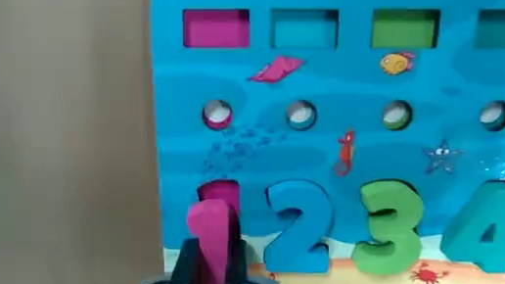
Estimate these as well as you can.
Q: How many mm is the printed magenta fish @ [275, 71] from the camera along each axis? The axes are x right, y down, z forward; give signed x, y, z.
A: (16, -26, 154)
